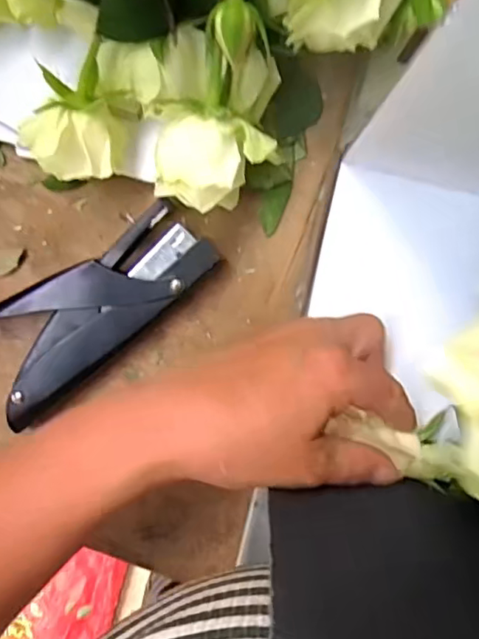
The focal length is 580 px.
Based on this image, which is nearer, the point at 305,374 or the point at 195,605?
the point at 195,605

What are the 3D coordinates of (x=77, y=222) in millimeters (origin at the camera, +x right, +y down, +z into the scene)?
(-95, -56, 344)

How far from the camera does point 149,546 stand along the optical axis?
35.5cm

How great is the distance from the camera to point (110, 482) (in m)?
0.219

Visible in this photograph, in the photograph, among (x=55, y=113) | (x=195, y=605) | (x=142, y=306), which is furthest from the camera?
(x=142, y=306)

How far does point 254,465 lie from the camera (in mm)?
224

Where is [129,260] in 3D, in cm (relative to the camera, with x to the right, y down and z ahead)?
(-6.1, -3.3, 32.8)

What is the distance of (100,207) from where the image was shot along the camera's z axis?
13.51 inches

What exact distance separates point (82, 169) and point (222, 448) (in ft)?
0.542

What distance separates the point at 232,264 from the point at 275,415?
141 millimetres

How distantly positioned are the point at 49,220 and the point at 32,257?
0.94 inches

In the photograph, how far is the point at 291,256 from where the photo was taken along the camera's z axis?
0.344 metres

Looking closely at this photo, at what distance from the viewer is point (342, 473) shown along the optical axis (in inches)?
9.91

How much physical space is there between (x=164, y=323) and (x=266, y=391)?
0.447 ft

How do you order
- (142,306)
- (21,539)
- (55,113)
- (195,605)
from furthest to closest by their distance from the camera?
(142,306) > (55,113) > (21,539) > (195,605)

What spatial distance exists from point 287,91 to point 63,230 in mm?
151

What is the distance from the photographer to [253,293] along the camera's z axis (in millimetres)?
347

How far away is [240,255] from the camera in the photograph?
0.346 m

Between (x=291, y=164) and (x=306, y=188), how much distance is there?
0.017 m

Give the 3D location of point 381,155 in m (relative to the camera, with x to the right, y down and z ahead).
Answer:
(0.081, -0.094, 0.334)

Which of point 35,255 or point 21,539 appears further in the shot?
point 35,255

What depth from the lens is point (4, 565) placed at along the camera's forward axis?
207 mm

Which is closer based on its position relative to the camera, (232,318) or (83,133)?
(83,133)
